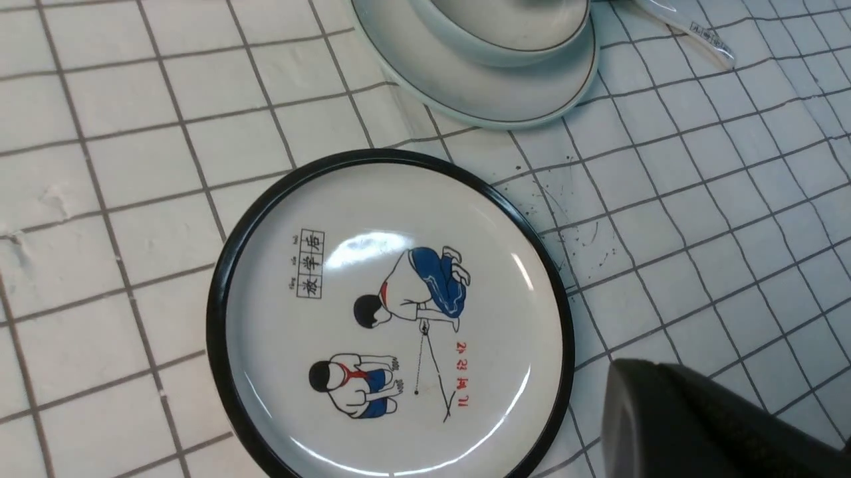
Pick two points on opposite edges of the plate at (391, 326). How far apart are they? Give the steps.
Real size ≈ 18.8 cm
Edge pixels: (207, 312), (570, 314)
Apparent size = √((570 − 207)² + (314 − 312)²) = 363 px
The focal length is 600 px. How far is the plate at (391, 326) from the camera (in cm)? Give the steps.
Distance = focal length × real size ÷ apparent size = 600 × 18.8 ÷ 363 = 31.1 cm
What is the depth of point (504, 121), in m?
0.38
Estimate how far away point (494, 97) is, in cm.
38.0
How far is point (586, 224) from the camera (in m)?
0.38
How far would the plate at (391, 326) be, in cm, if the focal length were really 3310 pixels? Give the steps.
Distance = focal length × real size ÷ apparent size = 3310 × 18.8 ÷ 363 = 171.4 cm
